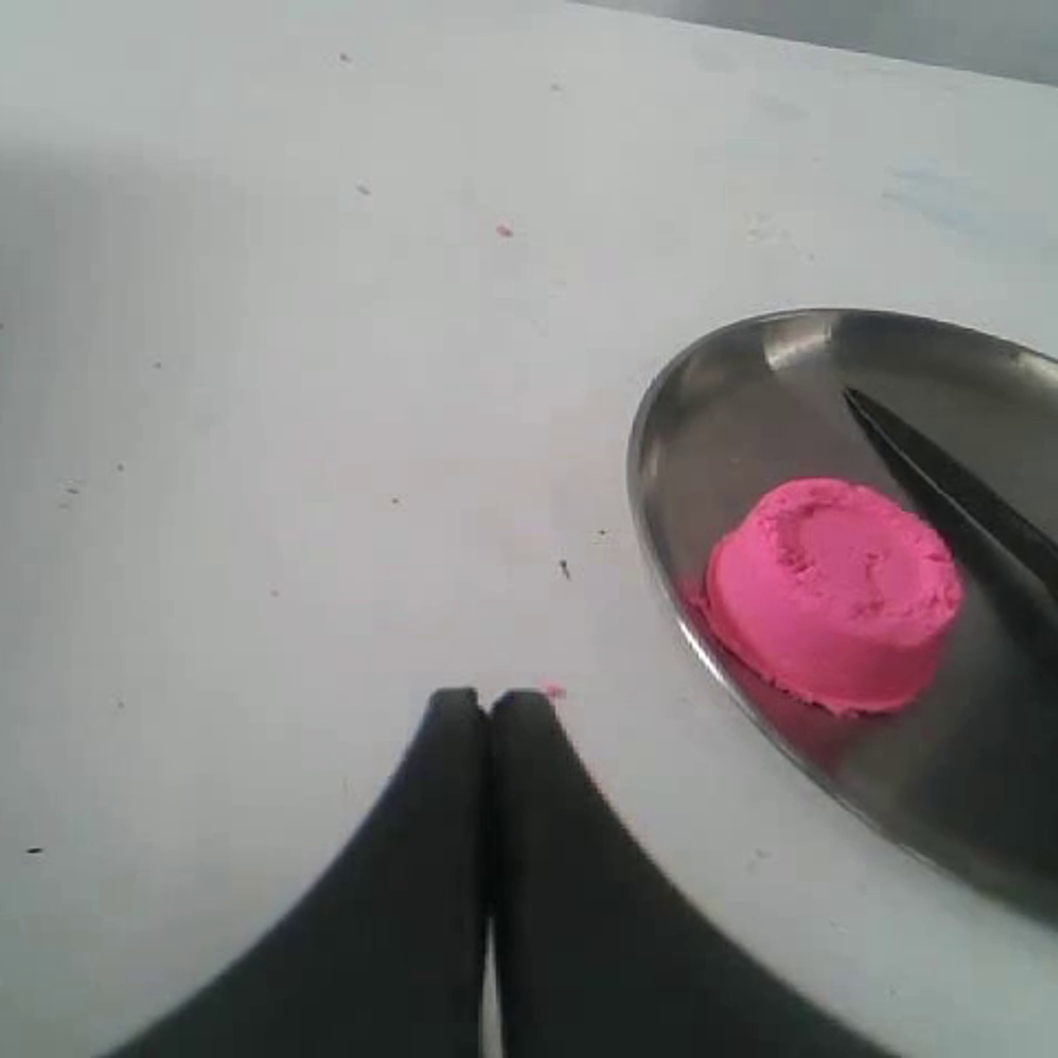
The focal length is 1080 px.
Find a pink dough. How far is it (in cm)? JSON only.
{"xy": [832, 591], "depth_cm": 30.3}
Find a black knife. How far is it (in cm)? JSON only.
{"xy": [975, 497], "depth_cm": 39.4}
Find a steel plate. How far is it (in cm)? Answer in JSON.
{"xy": [699, 397], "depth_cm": 39.7}
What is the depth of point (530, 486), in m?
0.35
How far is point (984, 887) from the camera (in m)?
0.27
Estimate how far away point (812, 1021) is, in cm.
6.3
